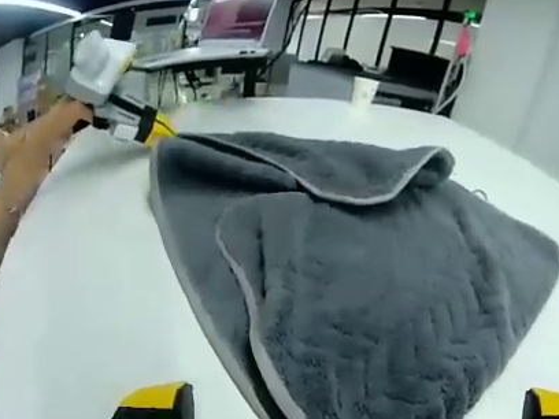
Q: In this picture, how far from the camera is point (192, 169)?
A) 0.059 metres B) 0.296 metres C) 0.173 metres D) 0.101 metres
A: B) 0.296 metres
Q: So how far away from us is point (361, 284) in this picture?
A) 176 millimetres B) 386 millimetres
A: A) 176 millimetres
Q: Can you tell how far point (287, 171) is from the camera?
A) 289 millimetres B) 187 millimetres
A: A) 289 millimetres
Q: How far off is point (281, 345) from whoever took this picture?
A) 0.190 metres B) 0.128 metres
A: B) 0.128 metres
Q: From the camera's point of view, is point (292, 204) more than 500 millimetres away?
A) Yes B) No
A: B) No
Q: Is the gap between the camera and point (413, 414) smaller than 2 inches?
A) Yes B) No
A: B) No
